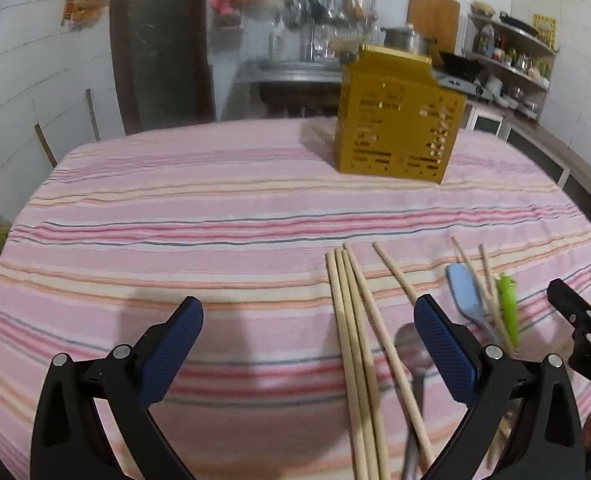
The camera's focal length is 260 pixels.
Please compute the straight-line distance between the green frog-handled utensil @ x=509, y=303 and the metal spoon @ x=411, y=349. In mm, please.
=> approximately 112 millimetres
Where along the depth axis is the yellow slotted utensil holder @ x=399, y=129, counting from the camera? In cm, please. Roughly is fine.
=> approximately 27 centimetres
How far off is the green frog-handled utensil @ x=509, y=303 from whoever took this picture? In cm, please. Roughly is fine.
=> approximately 17 centimetres
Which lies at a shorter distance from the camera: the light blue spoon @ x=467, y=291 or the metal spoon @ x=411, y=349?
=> the metal spoon
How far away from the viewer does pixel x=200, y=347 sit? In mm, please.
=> approximately 154 millimetres
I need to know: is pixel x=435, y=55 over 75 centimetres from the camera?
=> yes
